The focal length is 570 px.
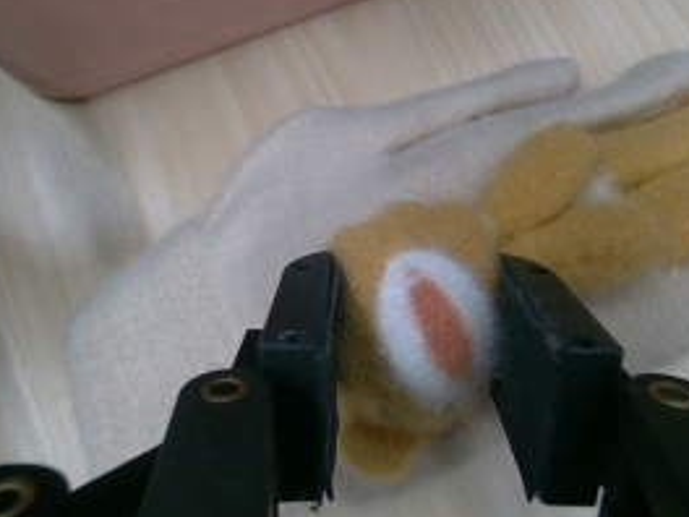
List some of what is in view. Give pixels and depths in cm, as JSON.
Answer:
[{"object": "bin", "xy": [197, 9], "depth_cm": 19.1}, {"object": "cream glove", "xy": [197, 283], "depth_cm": 16.1}, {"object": "fuzzy mustard glove", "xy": [640, 165], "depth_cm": 13.9}]

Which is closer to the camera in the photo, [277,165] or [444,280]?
[444,280]

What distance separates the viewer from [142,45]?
0.199 metres

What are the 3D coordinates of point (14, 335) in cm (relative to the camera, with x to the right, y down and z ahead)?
(-11.5, 2.7, 19.9)

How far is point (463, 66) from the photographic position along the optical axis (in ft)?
0.744

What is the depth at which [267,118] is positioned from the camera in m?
0.220

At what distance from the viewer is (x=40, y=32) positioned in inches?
6.85

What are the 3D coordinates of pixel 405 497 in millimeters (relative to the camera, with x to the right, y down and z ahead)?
(20, 79, 186)

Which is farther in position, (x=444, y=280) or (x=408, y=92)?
(x=408, y=92)

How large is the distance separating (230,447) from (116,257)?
6.45 inches

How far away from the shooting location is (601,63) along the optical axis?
22.8cm

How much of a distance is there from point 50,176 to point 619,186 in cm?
19.4

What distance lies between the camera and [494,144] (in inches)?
5.71

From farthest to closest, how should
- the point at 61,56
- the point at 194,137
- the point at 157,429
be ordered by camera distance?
the point at 194,137, the point at 61,56, the point at 157,429

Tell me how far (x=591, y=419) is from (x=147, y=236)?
0.569ft

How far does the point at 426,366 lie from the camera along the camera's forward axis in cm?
9.1

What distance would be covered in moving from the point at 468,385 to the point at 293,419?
32mm

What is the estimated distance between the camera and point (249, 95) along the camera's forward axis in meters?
0.223
